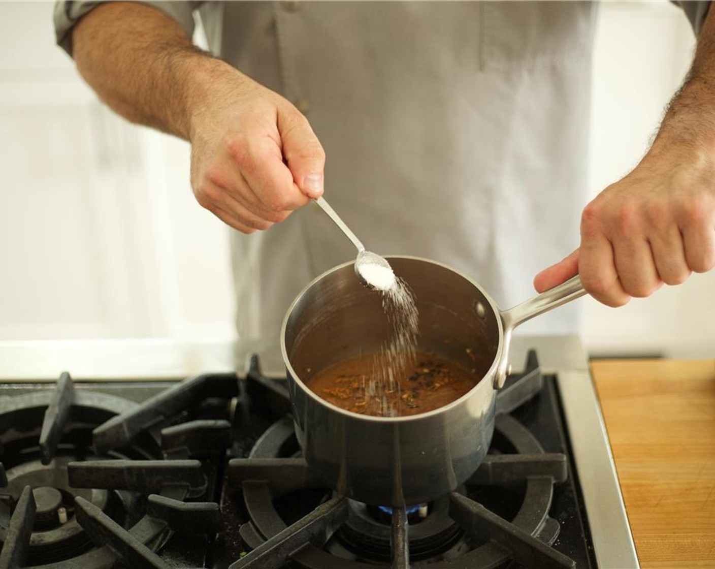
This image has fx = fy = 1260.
Operator: How wide does the saucepan rim measure in mm? Just the number.
Robot: 161
Operator: Would you mind estimating how wide the stainless steel saucepan is in mm? Just the number.
Robot: 185
Operator: What's the depth of the stainless steel saucepan in this frame in mm? Just the number.
Robot: 900
Operator: The saucepan rim is how far from the camera in mm? Just the number.
Robot: 889
Operator: Judging from the image, how far is the saucepan rim @ (407, 418) from the stainless steel saucepan @ (414, 437) in mm? Just the number.
Robot: 19
